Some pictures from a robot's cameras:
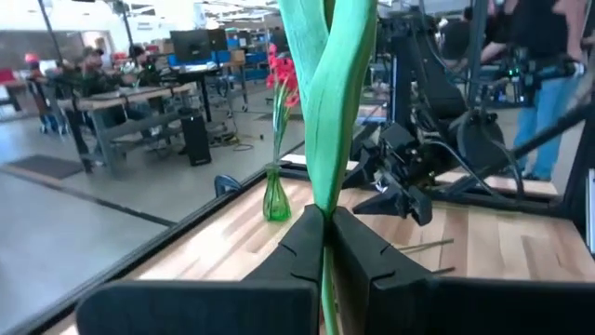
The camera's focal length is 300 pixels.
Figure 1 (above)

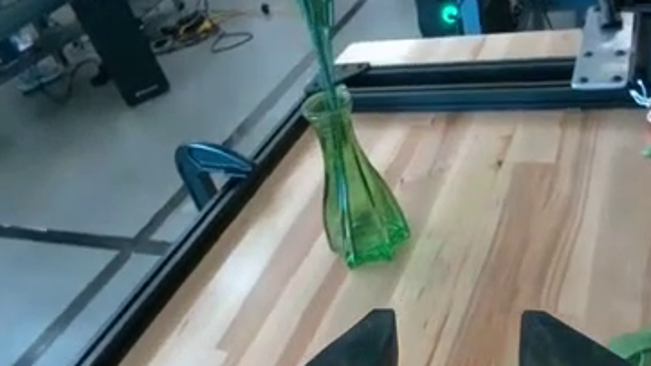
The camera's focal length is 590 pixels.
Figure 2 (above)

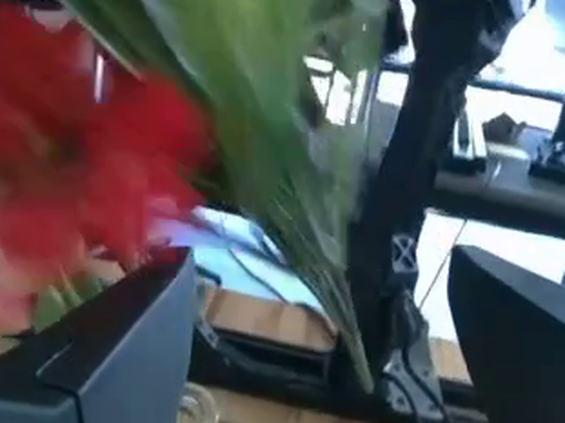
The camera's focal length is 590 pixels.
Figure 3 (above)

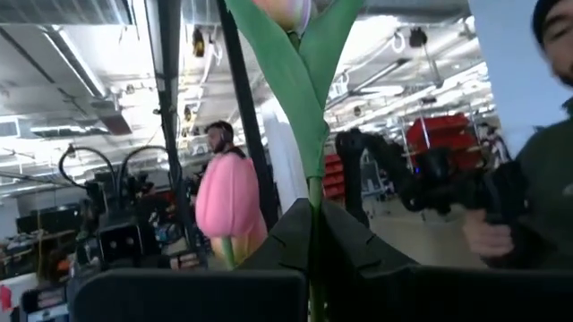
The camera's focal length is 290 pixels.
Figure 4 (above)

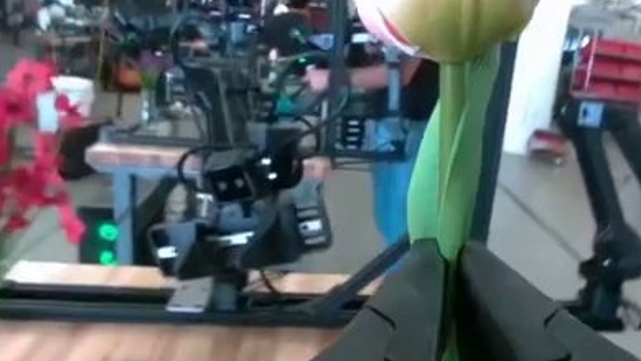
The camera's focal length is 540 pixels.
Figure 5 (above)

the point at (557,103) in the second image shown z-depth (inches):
22.2
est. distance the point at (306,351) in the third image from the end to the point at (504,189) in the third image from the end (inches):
16.6
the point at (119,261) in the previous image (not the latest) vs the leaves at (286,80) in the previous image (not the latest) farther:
point at (119,261) in the previous image (not the latest)
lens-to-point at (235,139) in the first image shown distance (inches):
180.6
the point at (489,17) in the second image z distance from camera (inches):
74.0
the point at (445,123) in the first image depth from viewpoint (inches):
18.0
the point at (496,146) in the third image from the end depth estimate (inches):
43.3
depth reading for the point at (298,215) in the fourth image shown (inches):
3.5
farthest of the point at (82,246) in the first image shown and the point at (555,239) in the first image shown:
point at (82,246) in the first image shown
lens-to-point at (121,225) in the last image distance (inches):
79.3
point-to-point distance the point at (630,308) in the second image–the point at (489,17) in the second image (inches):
66.2
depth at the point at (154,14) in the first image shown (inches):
171.1
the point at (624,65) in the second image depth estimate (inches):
21.7
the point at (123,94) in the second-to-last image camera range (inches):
158.5
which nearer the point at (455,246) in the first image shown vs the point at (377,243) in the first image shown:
point at (377,243) in the first image shown
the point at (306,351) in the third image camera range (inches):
24.6
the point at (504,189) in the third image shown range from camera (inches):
34.0
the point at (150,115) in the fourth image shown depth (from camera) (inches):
177.7
